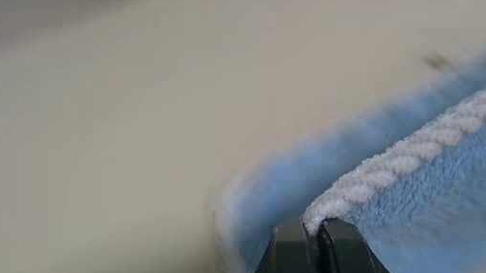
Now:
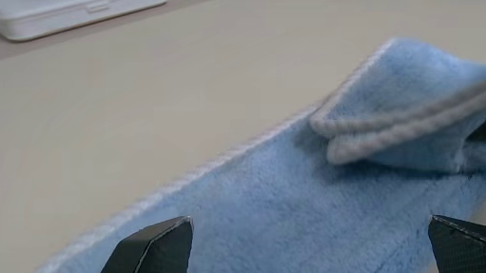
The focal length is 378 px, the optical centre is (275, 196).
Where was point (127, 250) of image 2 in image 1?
on the gripper
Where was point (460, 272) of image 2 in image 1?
on the gripper
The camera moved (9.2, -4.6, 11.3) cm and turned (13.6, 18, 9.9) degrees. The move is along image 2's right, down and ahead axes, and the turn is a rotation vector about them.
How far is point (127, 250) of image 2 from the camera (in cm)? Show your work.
Same point in image 1: it moves with the camera, so can't triangulate
Depth ≈ 7.5 cm
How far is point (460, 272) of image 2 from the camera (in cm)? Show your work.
Same point in image 1: it moves with the camera, so can't triangulate
Depth ≈ 8.6 cm
